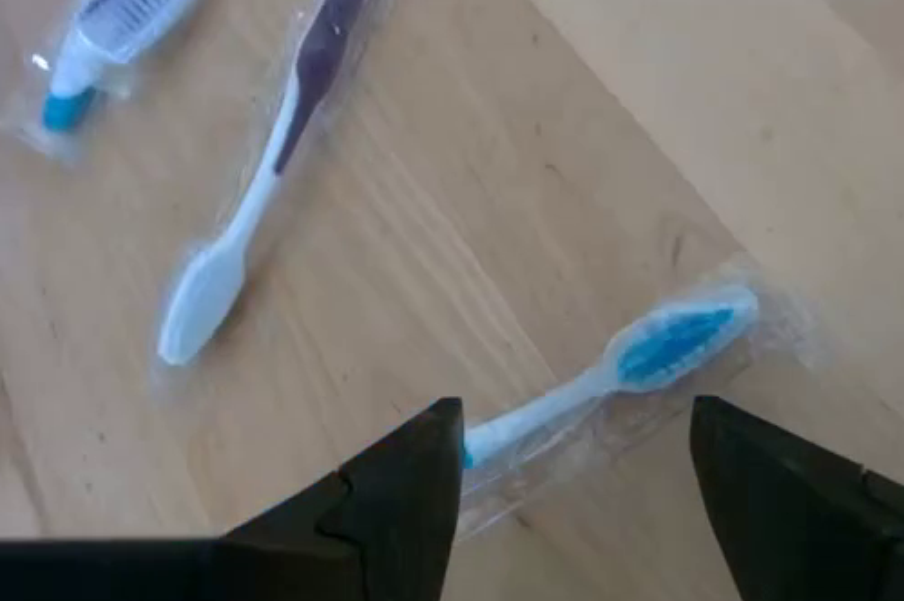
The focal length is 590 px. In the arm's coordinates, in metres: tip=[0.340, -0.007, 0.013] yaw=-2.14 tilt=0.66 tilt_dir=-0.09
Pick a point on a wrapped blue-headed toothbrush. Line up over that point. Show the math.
Wrapped blue-headed toothbrush: pixel (634, 375)
Where the gripper would land: (593, 421)
Error right in the picture ≈ 0.009 m
Error up in the picture ≈ 0.010 m
Picture right, in the arm's axes = (cos(yaw), sin(yaw)) = (cos(-2.14), sin(-2.14)) = (-0.539, -0.842)
Picture up, in the arm's axes = (-sin(yaw), cos(yaw)) = (0.842, -0.539)
Move = error right * picture right + error up * picture up = 0.009 * (-0.539, -0.842) + 0.010 * (0.842, -0.539) = (0.004, -0.013) m
Goal = tip + move = (0.340, -0.007) + (0.004, -0.013) = (0.344, -0.020) m
Distance to move = sqrt(0.004^2 + (-0.013)^2) = 0.014 m
Lined up before moving (within 0.02 m)? 0.014 < 0.02, so yes
